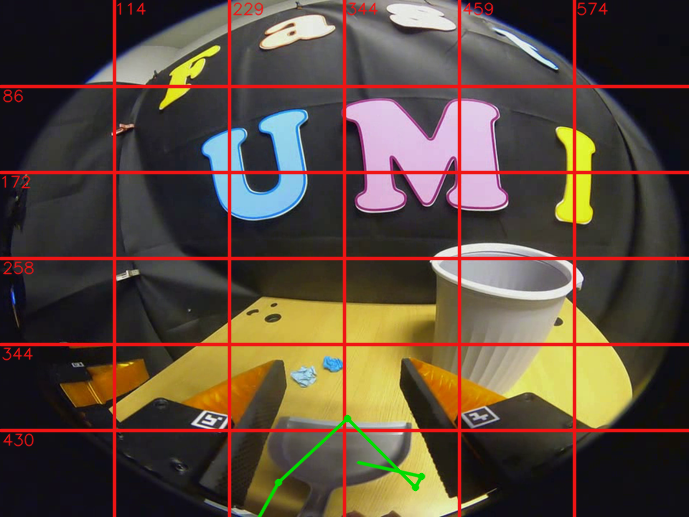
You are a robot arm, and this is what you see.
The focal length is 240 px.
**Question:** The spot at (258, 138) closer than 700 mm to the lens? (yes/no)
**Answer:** Yes.

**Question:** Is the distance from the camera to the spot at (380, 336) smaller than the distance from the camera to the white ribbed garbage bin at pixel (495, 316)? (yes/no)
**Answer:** No.

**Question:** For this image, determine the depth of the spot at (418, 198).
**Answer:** 415 mm.

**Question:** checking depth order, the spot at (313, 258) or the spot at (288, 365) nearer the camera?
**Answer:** The spot at (288, 365).

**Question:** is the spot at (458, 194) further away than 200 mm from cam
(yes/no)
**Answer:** Yes.

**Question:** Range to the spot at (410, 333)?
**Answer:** 478 mm.

